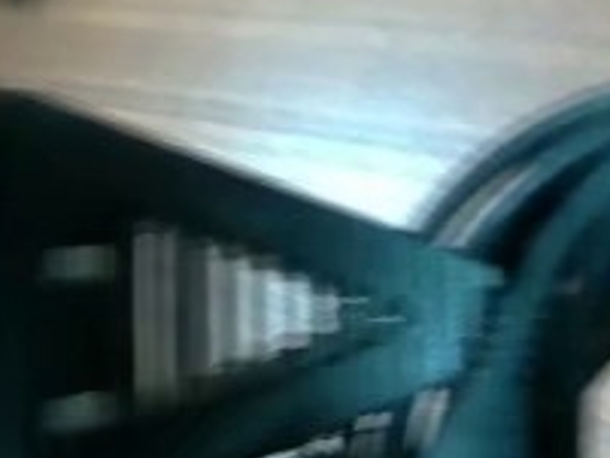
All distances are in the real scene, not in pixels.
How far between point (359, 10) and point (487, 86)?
9.5cm

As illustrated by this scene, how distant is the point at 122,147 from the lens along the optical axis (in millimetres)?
138

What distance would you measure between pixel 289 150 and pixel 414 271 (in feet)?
1.245

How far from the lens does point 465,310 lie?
0.151 metres

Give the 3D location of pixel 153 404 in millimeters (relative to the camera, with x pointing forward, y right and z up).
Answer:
(140, -22, -25)

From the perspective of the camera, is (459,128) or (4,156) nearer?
(4,156)

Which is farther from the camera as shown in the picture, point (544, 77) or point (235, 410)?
point (544, 77)

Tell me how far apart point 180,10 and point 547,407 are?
50.2cm

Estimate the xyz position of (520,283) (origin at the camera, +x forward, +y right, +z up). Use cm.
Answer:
(15.1, 3.2, -0.8)

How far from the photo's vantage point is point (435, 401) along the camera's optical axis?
0.151 metres

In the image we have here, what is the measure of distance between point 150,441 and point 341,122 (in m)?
0.387

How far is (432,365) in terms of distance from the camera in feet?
0.490

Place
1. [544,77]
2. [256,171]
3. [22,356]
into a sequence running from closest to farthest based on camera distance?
[22,356], [544,77], [256,171]

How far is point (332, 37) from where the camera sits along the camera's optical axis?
0.539 metres

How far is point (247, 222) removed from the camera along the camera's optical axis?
5.66 inches

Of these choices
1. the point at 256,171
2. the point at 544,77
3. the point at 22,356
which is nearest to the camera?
the point at 22,356

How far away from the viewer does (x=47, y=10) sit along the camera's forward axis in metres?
0.682

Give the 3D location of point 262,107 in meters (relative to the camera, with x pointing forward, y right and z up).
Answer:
(0.545, -0.024, 0.068)

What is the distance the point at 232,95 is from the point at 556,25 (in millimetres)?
183

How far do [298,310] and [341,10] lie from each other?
418 millimetres

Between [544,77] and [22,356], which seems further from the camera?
[544,77]

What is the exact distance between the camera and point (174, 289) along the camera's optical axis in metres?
0.143

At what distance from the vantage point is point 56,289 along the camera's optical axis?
13.4cm
